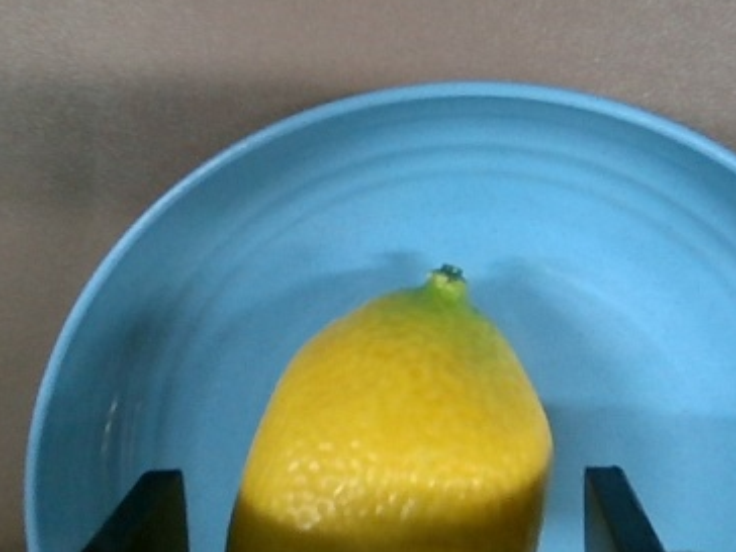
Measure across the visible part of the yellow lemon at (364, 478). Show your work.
Actual size ≈ 5.5 cm
Endpoints: (247, 463), (544, 503)
Size in the image = √((544 − 247)² + (503 − 463)²) = 300 px
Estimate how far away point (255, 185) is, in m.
0.166
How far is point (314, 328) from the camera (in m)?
0.180
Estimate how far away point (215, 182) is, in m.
0.161
